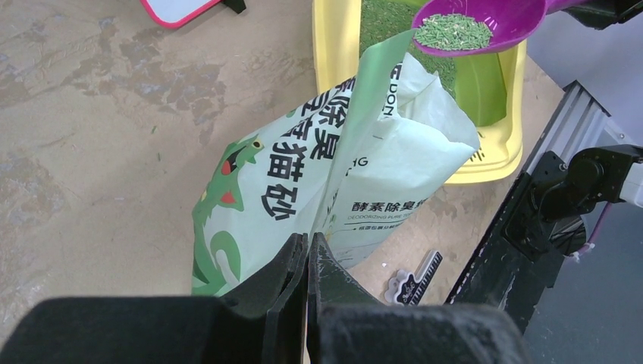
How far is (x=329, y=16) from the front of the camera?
377mm

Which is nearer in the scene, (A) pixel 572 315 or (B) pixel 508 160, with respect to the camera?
(B) pixel 508 160

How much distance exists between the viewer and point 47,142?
0.343 metres

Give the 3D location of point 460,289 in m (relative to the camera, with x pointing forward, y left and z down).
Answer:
(0.441, -0.183, 0.142)

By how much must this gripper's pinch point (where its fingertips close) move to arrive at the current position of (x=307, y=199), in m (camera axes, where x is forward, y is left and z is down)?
(0.042, 0.003, -0.016)

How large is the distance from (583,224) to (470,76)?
0.306 meters

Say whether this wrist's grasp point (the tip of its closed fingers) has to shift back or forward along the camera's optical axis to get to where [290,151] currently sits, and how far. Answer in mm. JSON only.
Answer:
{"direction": "forward", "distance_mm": 47}

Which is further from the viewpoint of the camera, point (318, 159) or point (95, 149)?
point (95, 149)

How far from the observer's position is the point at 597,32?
1.856 ft

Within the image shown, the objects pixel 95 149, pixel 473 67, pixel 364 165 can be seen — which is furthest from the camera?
pixel 473 67

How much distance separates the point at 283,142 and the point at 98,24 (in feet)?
1.194

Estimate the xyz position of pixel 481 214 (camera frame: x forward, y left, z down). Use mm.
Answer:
(491, -235, 44)

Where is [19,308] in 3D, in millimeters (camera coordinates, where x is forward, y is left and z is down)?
(299, 284, 114)

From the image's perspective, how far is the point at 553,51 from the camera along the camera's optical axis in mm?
631

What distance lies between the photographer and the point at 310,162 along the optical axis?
19.0cm

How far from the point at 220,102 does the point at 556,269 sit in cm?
54.8

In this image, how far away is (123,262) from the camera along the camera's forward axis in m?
0.334

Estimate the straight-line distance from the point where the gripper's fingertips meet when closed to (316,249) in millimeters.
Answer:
32

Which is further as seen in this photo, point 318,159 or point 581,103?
point 581,103

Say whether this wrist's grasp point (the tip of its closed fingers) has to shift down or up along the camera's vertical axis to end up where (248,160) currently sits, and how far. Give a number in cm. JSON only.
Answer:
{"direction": "up", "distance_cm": 4.1}

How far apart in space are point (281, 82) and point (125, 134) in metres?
0.204

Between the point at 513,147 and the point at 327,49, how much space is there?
10.07 inches

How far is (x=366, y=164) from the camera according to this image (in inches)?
8.61

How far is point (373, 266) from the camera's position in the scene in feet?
1.362

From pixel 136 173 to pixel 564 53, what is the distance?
76.0 centimetres

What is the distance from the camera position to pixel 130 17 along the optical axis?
410 millimetres

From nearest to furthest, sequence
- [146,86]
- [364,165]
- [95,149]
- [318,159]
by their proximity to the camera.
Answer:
[318,159], [364,165], [95,149], [146,86]
